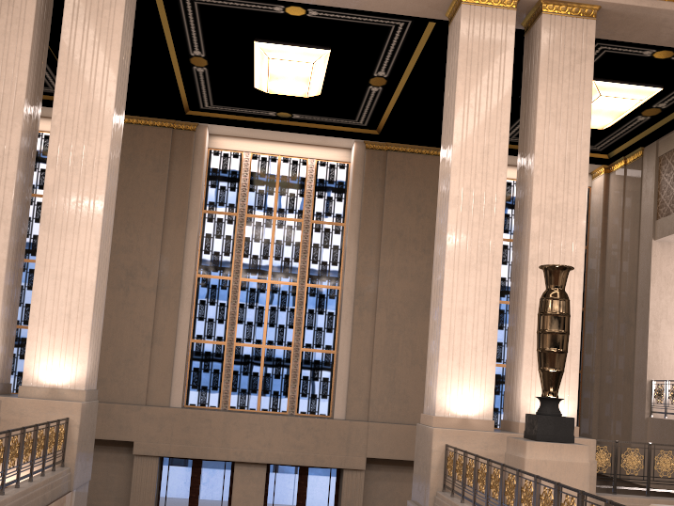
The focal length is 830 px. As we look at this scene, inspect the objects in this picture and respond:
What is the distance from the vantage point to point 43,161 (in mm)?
17044

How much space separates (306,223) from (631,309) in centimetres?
667

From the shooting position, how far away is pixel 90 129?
9.81m

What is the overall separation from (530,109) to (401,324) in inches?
270

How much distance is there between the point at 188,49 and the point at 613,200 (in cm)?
913

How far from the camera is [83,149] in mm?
9764

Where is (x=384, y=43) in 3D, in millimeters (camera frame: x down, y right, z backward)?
(-3129, 721, -12661)

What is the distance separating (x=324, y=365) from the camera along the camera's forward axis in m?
17.0

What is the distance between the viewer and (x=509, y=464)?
8596mm

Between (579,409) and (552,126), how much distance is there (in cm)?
885

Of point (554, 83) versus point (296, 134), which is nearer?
point (554, 83)

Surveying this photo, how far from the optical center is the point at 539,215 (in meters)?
10.2

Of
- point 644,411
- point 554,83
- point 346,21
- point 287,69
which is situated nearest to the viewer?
point 554,83

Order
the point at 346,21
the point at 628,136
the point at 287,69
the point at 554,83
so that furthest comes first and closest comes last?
the point at 628,136
the point at 287,69
the point at 346,21
the point at 554,83

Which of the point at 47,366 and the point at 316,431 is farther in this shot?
the point at 316,431

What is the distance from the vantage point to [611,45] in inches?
477

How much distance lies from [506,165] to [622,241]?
7331mm

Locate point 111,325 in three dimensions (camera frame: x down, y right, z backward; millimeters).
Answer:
(1418, -4376, -16025)

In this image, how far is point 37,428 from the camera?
768 cm

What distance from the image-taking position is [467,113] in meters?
10.3

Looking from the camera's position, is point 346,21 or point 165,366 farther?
point 165,366

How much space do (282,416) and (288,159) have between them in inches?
212

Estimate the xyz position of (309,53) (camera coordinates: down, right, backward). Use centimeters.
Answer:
(-307, -42, -1299)
